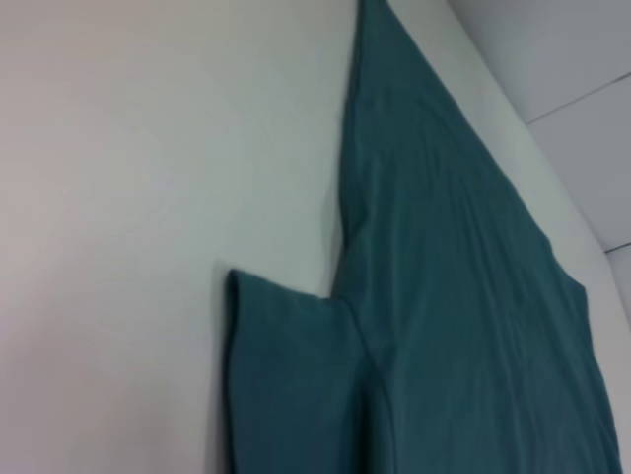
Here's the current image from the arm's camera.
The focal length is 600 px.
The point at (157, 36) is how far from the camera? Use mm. 279
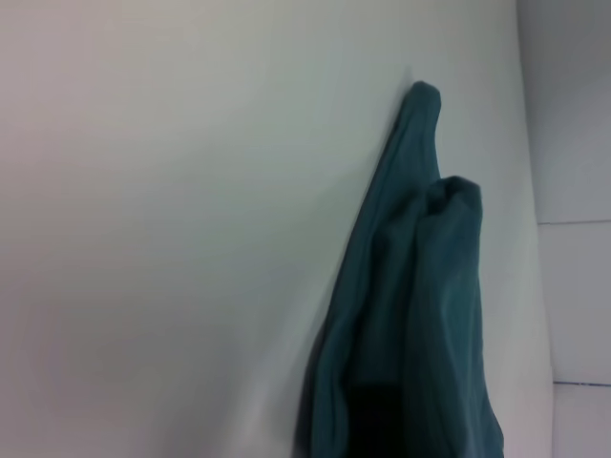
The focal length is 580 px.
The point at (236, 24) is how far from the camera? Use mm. 158
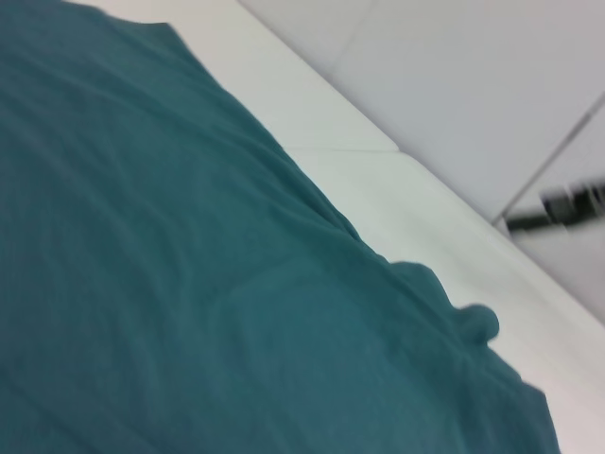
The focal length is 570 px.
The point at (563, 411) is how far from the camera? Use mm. 534
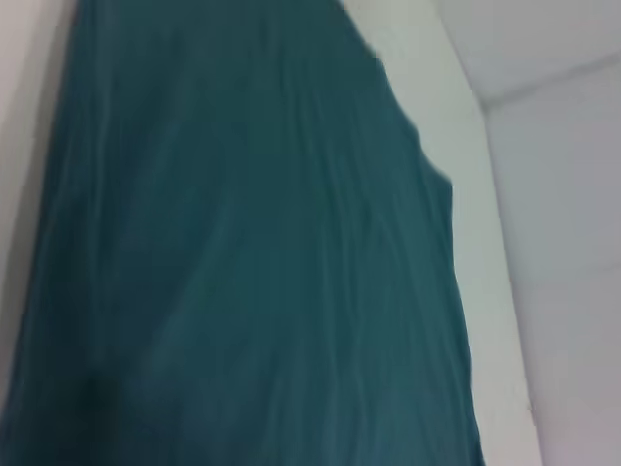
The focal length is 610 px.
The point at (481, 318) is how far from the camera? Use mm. 767
